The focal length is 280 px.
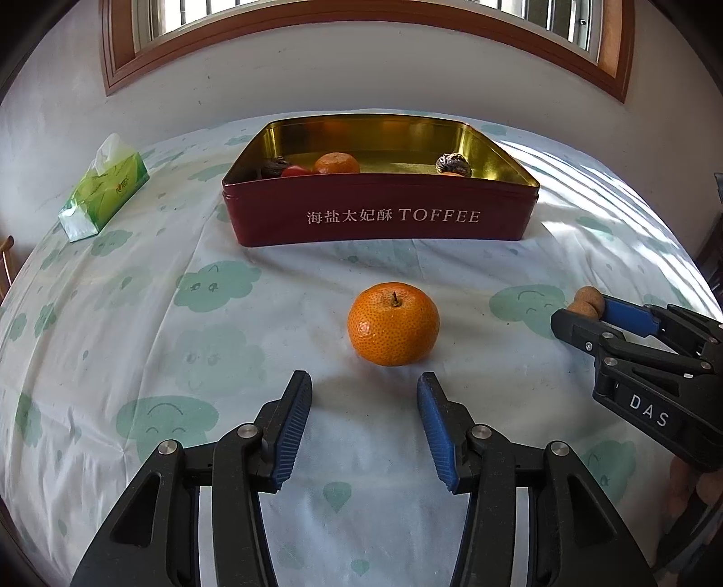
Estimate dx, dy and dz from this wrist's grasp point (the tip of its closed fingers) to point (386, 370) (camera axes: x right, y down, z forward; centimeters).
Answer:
(1.1, -0.3, 0.2)

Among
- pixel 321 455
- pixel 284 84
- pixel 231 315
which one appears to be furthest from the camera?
pixel 284 84

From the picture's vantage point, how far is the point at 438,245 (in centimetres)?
19.2

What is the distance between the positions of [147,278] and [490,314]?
24.9 cm

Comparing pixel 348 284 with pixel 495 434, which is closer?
pixel 495 434

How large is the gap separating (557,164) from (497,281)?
39.6 cm

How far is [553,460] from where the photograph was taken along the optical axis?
56 mm

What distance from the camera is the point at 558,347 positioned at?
14.0 cm

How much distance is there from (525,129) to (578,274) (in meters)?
0.64

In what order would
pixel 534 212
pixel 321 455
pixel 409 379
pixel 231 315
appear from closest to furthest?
1. pixel 321 455
2. pixel 409 379
3. pixel 231 315
4. pixel 534 212

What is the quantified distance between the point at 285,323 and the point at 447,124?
0.29 m

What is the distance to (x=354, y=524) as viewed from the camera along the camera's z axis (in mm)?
88

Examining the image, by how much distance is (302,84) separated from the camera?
1.600 ft

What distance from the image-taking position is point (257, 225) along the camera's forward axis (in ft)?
0.58

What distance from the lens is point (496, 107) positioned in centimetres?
51.6

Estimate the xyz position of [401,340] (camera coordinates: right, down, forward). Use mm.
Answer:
(16, 15, 114)

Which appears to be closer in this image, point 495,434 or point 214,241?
point 495,434

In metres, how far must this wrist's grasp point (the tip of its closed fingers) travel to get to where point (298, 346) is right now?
0.04

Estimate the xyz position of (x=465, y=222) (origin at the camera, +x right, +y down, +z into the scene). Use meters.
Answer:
(0.074, -0.060, 0.186)

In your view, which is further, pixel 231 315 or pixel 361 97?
pixel 361 97

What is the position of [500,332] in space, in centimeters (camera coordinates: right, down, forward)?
(8.0, 1.6, 14.7)

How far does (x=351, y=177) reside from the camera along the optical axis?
0.512ft

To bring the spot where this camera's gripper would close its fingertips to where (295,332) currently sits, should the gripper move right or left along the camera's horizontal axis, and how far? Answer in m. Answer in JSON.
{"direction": "left", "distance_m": 0.036}

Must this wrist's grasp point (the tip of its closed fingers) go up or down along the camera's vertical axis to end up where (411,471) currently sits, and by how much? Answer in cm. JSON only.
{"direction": "down", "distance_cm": 3.6}

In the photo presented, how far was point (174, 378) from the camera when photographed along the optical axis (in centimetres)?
12.4

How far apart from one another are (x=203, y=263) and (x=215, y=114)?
0.63m

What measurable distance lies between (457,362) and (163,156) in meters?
0.57
